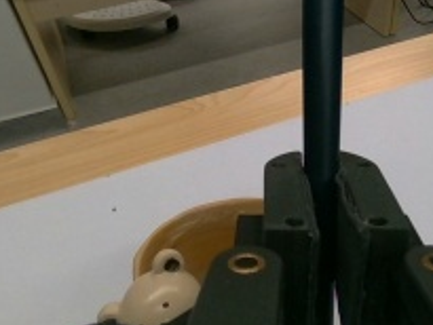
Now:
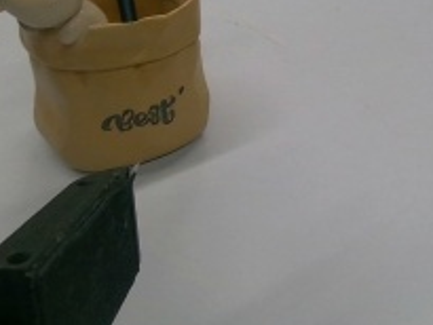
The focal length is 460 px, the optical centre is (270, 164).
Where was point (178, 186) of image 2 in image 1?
out of view
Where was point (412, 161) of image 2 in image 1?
out of view
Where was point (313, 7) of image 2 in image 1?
out of view
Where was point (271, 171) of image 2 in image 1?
out of view
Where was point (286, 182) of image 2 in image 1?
out of view
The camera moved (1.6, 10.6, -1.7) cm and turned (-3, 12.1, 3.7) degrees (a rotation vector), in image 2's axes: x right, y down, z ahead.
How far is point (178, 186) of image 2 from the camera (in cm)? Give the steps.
Match in image 1: out of view, so can't triangulate
Estimated depth ≈ 22.1 cm
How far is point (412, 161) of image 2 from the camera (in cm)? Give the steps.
Match in image 1: out of view, so can't triangulate
Estimated depth ≈ 24.2 cm
